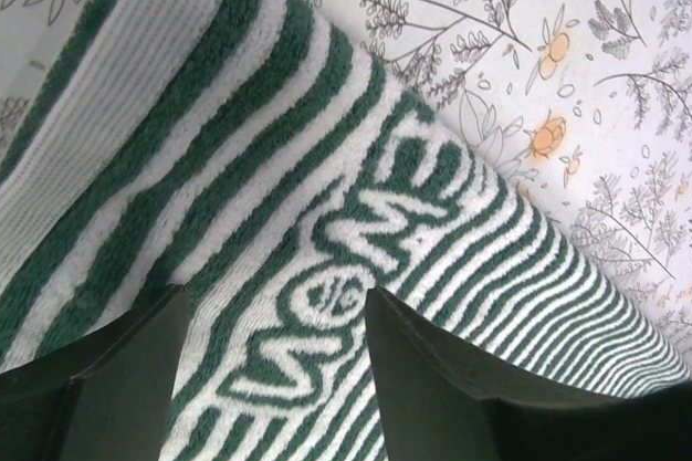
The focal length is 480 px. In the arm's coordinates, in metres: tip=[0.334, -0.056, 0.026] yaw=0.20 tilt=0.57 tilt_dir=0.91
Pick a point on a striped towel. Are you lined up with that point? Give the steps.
Striped towel: pixel (230, 165)
Spot straight below the gripper: (255, 270)
Gap right in the picture: about -0.007 m
Gap up in the picture: about 0.039 m
Picture right, in the arm's axes = (cos(yaw), sin(yaw)) = (cos(0.20), sin(0.20)) = (0.980, 0.199)
Picture up, in the arm's axes = (-sin(yaw), cos(yaw)) = (-0.199, 0.980)
Move = gap right * picture right + gap up * picture up = -0.007 * (0.980, 0.199) + 0.039 * (-0.199, 0.980) = (-0.015, 0.037) m
Goal = tip + move = (0.334, -0.056) + (-0.015, 0.037) = (0.319, -0.019) m
Distance to move = sqrt((-0.015)^2 + 0.037^2) = 0.040 m
Lined up (within 0.02 m)? 0.040 >= 0.02, so no
